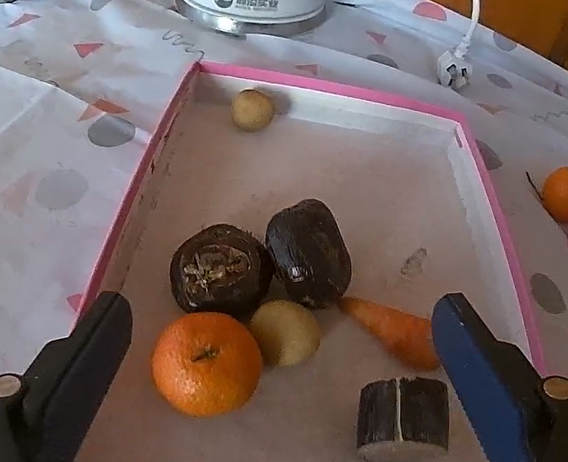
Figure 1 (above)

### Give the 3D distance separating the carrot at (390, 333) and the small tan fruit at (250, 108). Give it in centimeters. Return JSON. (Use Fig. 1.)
{"result_cm": 15.1}

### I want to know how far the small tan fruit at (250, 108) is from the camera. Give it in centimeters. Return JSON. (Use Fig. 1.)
{"result_cm": 25.0}

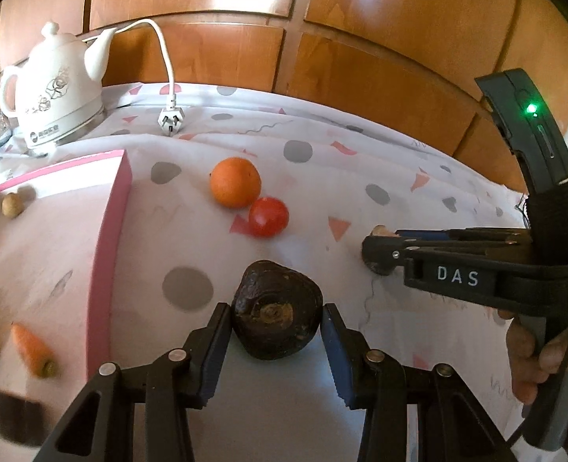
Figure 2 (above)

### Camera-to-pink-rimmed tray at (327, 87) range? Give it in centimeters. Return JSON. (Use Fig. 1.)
{"result_cm": 26.8}

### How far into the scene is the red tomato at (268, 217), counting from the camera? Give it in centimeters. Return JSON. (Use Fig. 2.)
{"result_cm": 16.3}

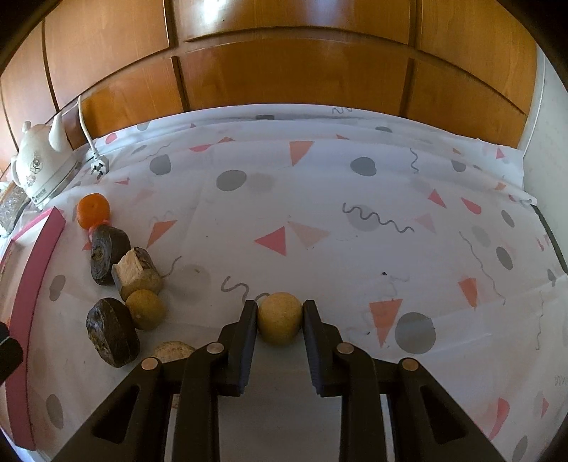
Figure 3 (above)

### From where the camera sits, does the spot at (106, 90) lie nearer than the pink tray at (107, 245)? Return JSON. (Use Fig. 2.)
{"result": false}

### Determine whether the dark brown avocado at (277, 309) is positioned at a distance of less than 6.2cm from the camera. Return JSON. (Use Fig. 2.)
{"result": false}

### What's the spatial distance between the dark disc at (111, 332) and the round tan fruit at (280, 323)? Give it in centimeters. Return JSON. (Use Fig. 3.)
{"result_cm": 9.4}

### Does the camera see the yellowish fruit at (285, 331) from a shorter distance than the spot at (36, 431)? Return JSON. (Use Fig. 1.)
{"result": false}

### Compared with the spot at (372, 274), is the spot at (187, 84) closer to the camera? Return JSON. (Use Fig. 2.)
{"result": false}

